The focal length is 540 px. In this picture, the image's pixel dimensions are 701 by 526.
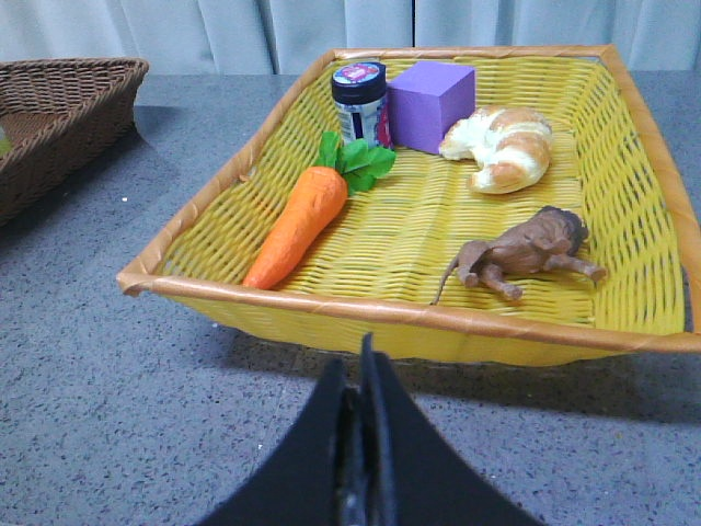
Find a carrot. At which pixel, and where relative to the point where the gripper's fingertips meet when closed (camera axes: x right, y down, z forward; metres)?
(300, 225), offset (-0.035, -0.050, 0.261)

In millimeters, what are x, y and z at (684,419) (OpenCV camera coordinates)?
(169, 85, 273)

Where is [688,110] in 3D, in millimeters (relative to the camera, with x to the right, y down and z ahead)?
(352, -144, 560)

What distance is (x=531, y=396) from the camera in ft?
0.956

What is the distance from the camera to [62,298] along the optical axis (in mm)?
391

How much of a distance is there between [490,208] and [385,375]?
0.345 metres

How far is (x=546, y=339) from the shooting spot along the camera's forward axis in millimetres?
236

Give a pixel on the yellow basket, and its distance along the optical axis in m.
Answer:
[383,317], 0.249 m

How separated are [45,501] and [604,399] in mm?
287

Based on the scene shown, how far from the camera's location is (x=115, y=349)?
0.345 metres

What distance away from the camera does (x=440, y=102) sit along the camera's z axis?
46.0cm

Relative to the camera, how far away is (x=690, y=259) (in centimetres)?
26.8

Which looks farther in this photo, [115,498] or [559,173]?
[559,173]

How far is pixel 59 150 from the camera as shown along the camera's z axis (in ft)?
1.645

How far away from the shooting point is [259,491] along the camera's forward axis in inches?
2.69

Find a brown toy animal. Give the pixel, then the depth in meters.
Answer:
(527, 250), 0.335 meters

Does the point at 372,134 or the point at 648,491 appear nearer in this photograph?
the point at 648,491

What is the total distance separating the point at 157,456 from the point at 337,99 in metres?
0.309

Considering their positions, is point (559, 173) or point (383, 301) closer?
point (383, 301)

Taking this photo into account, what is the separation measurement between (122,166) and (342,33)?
1.098ft
